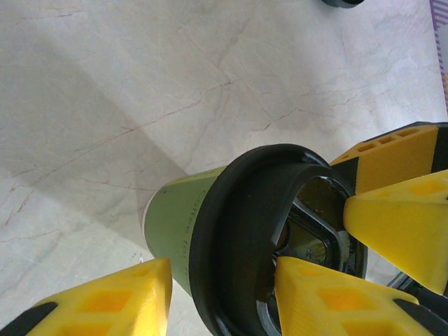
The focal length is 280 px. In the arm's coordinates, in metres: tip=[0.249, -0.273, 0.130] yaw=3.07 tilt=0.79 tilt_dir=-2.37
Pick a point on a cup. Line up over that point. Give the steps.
Cup: pixel (175, 224)
Where the gripper would land: (222, 272)
Offset right in the picture ≈ 0.007 m (measured parallel to the ground, though from here the point appears left of the landing spot)
Offset up in the picture ≈ 0.013 m
Picture right, in the arm's axes = (cos(yaw), sin(yaw)) = (cos(3.07), sin(3.07)) = (-0.997, 0.072)
Picture up, in the arm's axes = (-sin(yaw), cos(yaw)) = (-0.072, -0.997)
Move = offset right × picture right + offset up × picture up = 0.007 × (-0.997, 0.072) + 0.013 × (-0.072, -0.997) = (-0.008, -0.012) m
Goal = tip + move = (0.249, -0.273) + (-0.008, -0.012) = (0.241, -0.285) m
Distance to move = √((-0.008)² + (-0.012)²) = 0.014 m
Already lined up (within 0.02 m)? 0.014 < 0.02, so yes
